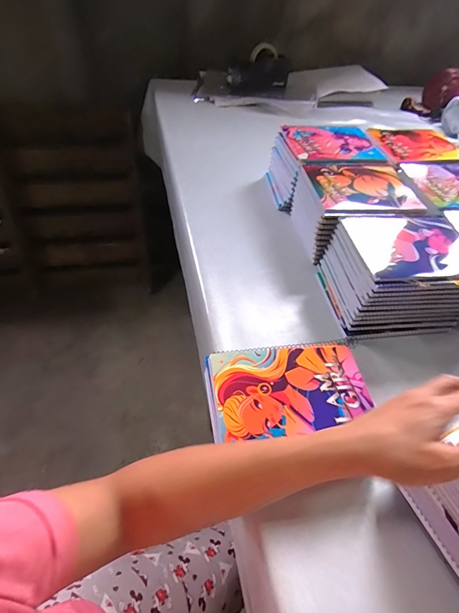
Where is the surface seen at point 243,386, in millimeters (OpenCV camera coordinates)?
(17, 98, 427)

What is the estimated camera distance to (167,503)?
279 mm

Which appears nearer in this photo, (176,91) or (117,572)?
(117,572)

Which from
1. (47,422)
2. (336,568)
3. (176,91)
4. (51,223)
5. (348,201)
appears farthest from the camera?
(51,223)

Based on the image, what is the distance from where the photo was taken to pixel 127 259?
4.749 feet

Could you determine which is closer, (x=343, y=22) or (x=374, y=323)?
(x=374, y=323)

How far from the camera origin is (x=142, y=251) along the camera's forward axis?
1.440 metres

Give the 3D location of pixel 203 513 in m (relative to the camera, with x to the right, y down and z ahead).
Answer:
(-0.021, 0.167, 0.280)

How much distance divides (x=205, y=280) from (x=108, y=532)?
1.323ft

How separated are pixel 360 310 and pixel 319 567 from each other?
0.329 m

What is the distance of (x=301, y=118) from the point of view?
100.4 centimetres

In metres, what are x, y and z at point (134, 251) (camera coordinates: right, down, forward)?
(-0.393, -0.229, 1.437)

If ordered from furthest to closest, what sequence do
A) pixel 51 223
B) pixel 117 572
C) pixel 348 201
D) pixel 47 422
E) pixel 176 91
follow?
pixel 51 223
pixel 47 422
pixel 176 91
pixel 348 201
pixel 117 572

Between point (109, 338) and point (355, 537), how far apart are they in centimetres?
117.3

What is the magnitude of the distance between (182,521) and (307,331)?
34.0 cm

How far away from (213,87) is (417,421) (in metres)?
1.150

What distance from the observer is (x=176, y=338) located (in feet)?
4.594

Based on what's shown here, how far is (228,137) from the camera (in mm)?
1024

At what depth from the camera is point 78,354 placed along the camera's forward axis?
1319 mm

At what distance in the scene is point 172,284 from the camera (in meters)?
1.483

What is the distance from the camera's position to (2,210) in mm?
1270

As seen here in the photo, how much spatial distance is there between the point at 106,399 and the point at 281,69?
1.276m

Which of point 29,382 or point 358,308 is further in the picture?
point 29,382
